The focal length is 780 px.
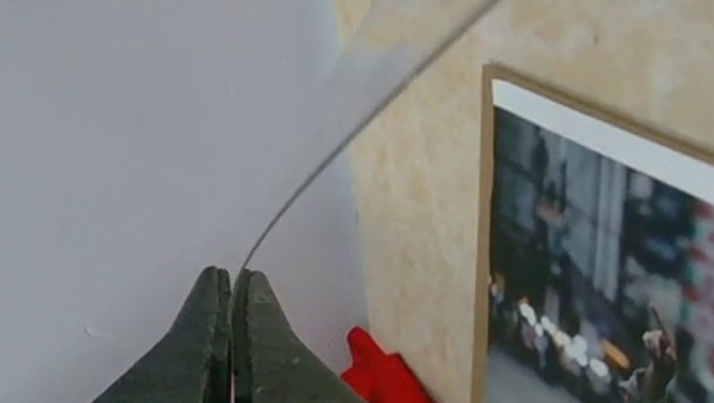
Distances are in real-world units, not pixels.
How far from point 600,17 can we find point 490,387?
28.1 centimetres

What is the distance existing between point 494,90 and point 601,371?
0.551 feet

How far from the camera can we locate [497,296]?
0.528 m

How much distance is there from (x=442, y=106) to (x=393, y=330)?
24.7 centimetres

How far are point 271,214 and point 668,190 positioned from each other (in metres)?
0.404

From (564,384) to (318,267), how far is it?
1.017 feet

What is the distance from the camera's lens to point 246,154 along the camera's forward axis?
0.688 m

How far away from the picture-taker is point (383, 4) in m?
0.575

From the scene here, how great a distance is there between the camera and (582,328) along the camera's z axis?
0.457 m

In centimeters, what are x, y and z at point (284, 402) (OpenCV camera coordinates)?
(-0.8, 2.0, 8.0)

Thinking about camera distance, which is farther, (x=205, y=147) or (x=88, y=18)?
(x=205, y=147)

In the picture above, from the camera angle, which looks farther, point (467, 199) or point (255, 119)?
point (255, 119)

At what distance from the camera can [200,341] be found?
0.100 metres

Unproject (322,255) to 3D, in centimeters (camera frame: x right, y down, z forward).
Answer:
(-3.6, 5.1, 74.7)

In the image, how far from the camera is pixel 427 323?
64.3 cm

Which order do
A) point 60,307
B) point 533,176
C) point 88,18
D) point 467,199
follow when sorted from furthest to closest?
point 60,307 > point 88,18 > point 467,199 > point 533,176

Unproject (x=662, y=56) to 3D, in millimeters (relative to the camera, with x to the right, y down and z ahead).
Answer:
(133, -65, 363)

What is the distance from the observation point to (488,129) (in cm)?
48.8

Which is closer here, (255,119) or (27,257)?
(27,257)

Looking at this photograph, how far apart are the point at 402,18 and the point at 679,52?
236 millimetres

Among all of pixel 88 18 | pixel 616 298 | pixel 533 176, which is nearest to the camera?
pixel 616 298

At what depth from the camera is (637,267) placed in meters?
0.405

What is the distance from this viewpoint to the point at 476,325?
1.852ft
